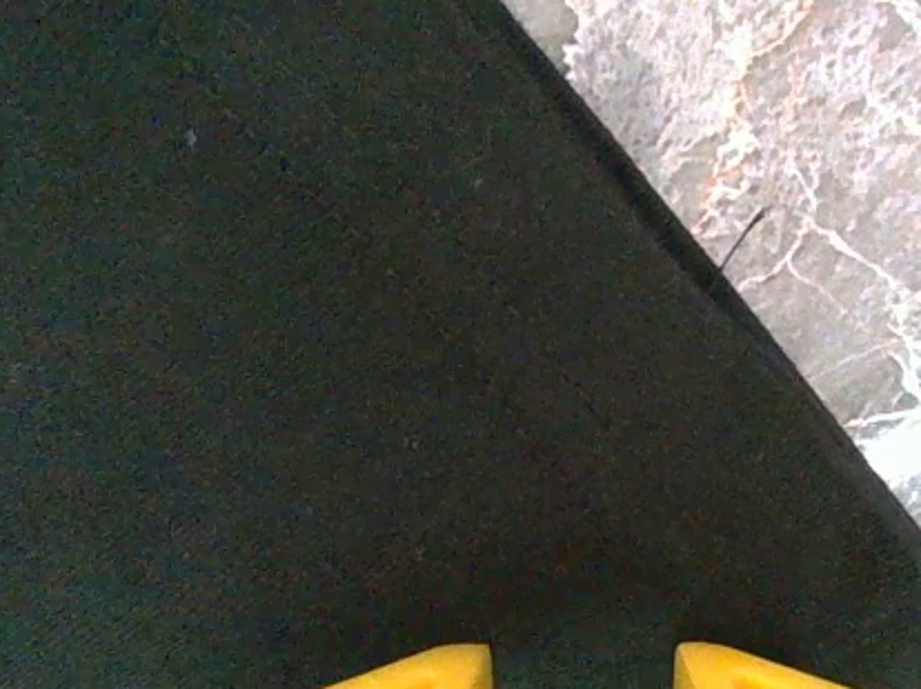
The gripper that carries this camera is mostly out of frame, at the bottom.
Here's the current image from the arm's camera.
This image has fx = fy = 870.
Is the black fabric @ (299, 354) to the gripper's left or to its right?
left
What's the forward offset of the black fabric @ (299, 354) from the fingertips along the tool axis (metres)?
0.013 metres
